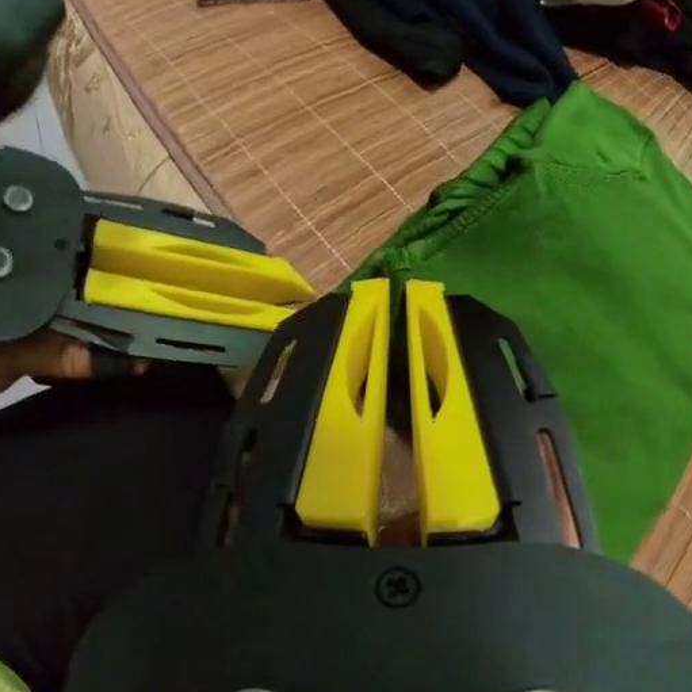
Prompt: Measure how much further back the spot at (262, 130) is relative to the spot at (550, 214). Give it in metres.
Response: 0.061

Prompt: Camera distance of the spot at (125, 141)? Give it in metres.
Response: 0.277

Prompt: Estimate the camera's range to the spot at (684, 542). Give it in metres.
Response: 0.206

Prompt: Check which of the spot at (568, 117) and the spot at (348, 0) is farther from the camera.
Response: spot at (348, 0)

